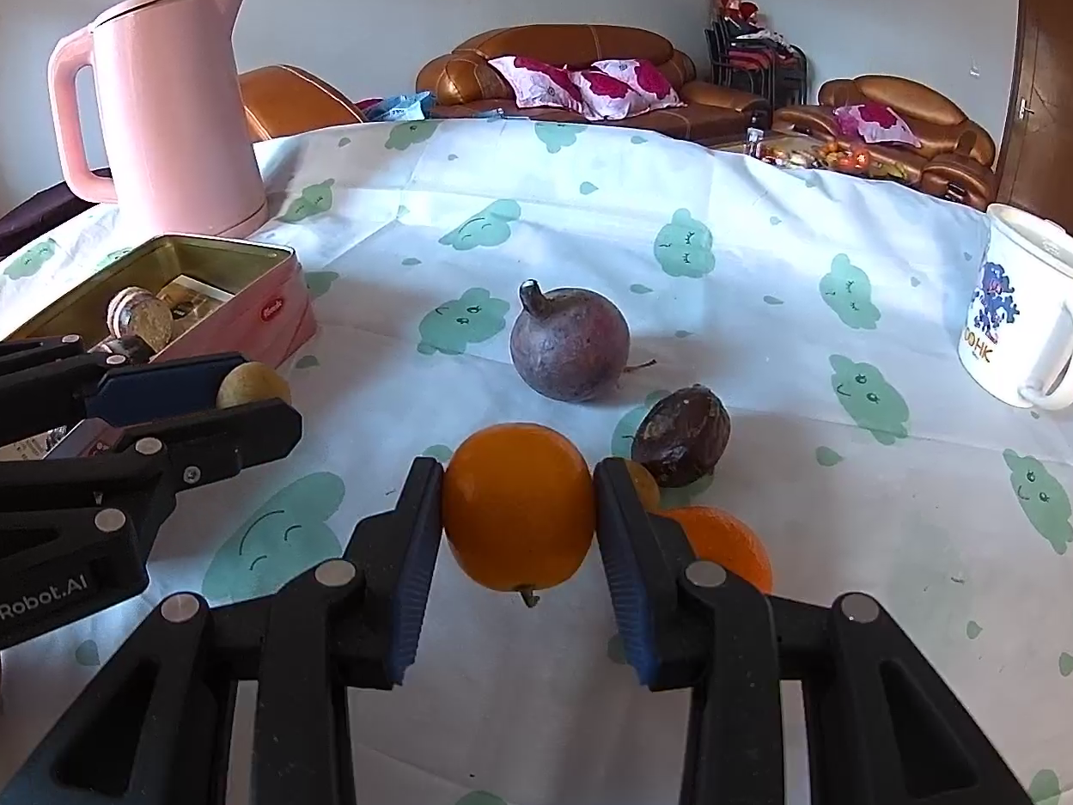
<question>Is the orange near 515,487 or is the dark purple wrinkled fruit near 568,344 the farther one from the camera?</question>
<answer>The dark purple wrinkled fruit.</answer>
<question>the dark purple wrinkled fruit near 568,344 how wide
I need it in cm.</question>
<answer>About 5.0 centimetres.</answer>
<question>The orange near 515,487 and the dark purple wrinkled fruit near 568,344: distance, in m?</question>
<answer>About 0.108 metres.</answer>
